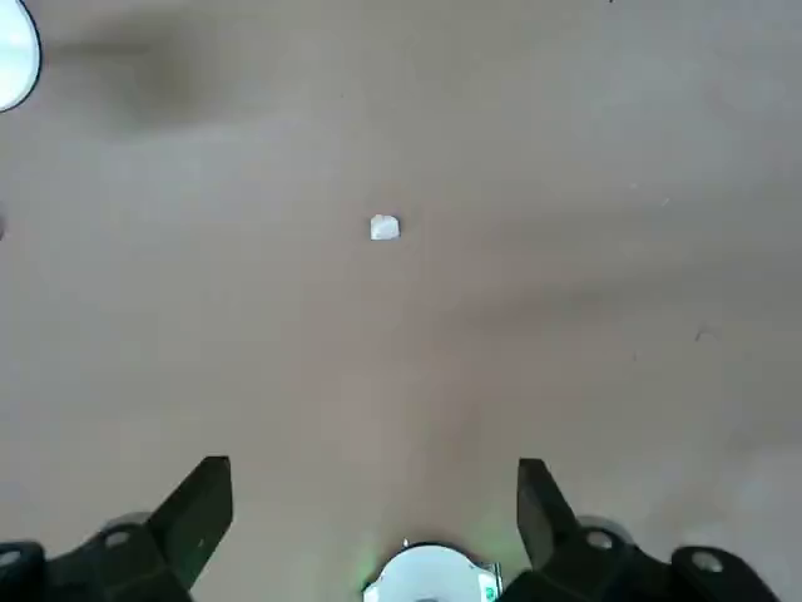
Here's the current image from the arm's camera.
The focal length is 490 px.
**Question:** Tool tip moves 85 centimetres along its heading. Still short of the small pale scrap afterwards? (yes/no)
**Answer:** No

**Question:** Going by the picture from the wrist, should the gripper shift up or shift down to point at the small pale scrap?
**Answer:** Up

